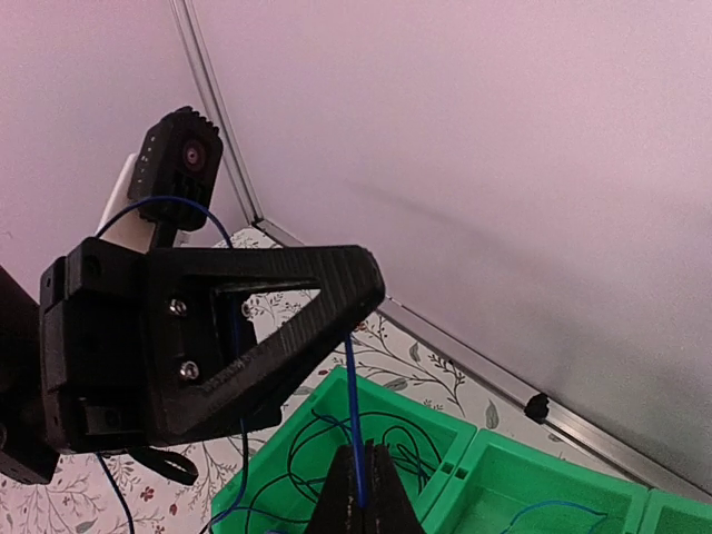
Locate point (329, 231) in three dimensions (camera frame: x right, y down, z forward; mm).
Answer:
(-39, -46, 528)

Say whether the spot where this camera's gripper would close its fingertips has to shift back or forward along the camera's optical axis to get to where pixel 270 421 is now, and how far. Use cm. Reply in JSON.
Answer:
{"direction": "forward", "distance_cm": 3.5}

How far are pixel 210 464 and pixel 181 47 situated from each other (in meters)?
0.643

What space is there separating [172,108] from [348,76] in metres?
0.428

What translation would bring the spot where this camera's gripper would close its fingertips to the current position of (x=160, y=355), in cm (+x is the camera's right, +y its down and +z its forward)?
(-6.2, -2.4, 1.1)

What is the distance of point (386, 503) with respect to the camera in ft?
0.212

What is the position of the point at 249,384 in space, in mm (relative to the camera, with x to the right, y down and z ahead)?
(-30, 34, 100)

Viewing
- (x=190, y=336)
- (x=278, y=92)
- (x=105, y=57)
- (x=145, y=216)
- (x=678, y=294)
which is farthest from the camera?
(x=105, y=57)

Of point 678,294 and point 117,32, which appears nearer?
point 678,294

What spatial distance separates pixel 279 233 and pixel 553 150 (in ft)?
1.758

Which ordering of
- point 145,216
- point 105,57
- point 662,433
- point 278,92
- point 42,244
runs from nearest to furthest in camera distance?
point 145,216 → point 662,433 → point 278,92 → point 105,57 → point 42,244

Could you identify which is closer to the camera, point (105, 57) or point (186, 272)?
point (186, 272)

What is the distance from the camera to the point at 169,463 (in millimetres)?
144

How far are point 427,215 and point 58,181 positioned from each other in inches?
23.67

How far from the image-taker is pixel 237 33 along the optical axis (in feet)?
1.429

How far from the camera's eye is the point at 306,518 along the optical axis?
0.258 metres

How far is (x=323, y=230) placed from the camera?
54.3 cm

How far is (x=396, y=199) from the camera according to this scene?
36.5 centimetres

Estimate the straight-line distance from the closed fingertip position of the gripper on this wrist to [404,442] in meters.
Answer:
0.197

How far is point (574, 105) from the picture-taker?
17.5 cm

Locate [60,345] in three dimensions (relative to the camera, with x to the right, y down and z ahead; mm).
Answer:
(-87, 23, 85)

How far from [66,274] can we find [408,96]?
0.261 meters

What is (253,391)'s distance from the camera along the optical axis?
101 millimetres

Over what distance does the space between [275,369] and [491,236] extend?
0.758ft

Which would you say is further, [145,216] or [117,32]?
[117,32]

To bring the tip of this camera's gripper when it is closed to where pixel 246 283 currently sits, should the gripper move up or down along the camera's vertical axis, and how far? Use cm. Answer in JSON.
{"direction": "up", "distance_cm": 4.6}

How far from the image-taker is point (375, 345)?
40.1 cm
